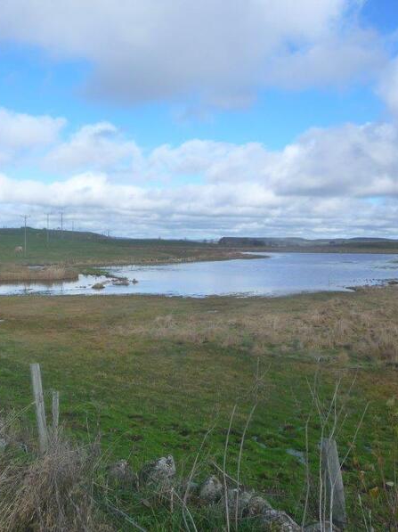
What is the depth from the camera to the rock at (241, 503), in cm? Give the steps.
Edges: (240, 489), (240, 515)
True span parallel to the image plane ≈ 27.0 cm
Span in the image = 515 - 489 = 26 px
Focal length ≈ 520 px
Depth = focal length * true span / span in the image = 520 * 27.0 / 26 = 540.0 cm
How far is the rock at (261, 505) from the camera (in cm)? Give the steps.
Edges: (248, 507), (271, 507)
True span parallel to the image plane ≈ 23.0 cm
Span in the image = 271 - 248 = 23 px
Depth = focal length * true span / span in the image = 520 * 23.0 / 23 = 520.0 cm
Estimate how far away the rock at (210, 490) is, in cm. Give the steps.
Edges: (211, 475), (210, 502)
True span parallel to the image plane ≈ 29.6 cm
Span in the image = sqrt((211 - 210)^2 + (502 - 475)^2) = 27 px
Depth = focal length * true span / span in the image = 520 * 29.6 / 27 = 570.1 cm
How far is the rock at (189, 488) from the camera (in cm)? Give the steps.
Edges: (177, 489), (198, 489)
True span parallel to the image plane ≈ 24.0 cm
Span in the image = 198 - 177 = 21 px
Depth = focal length * true span / span in the image = 520 * 24.0 / 21 = 594.3 cm
